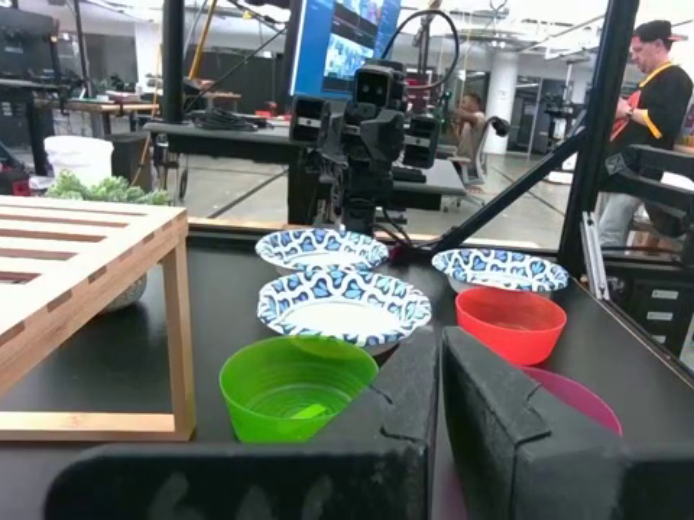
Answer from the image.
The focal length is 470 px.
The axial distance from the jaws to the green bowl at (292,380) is 0.24m.
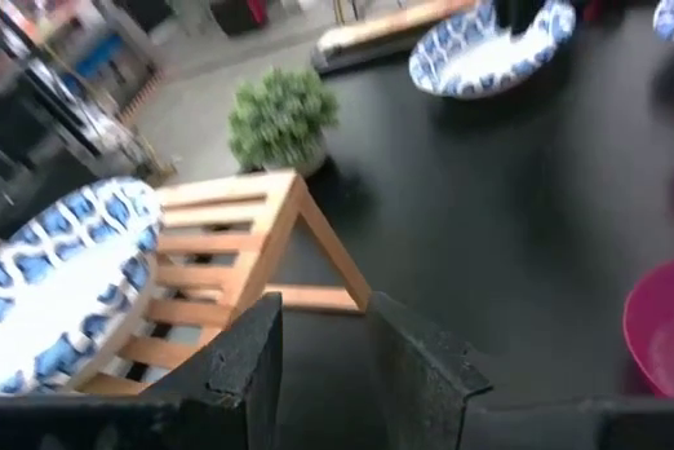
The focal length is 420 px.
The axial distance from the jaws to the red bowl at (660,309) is 0.14m.
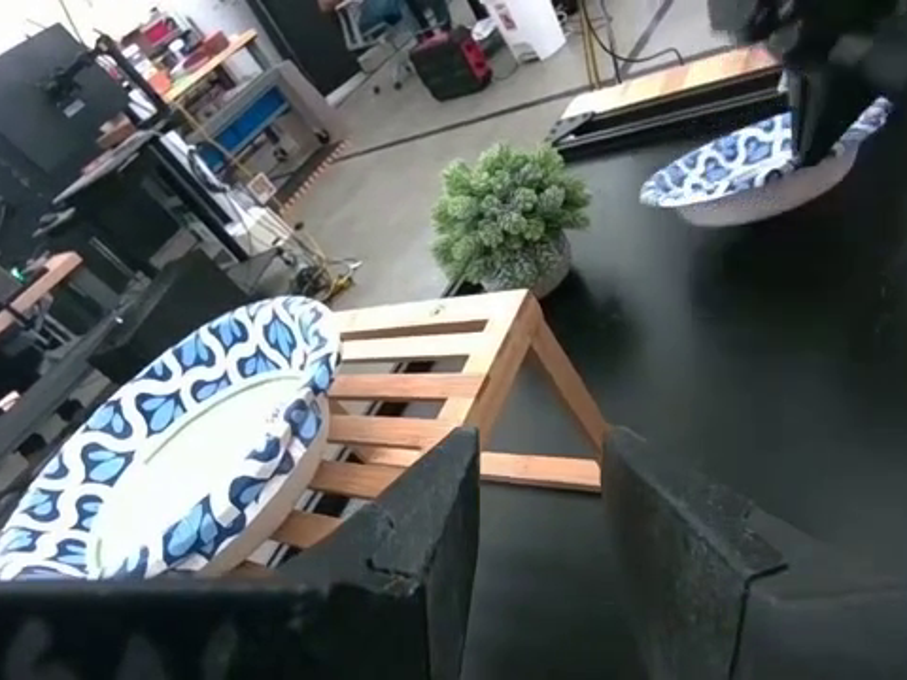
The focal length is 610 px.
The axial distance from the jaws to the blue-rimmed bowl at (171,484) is 0.18m.
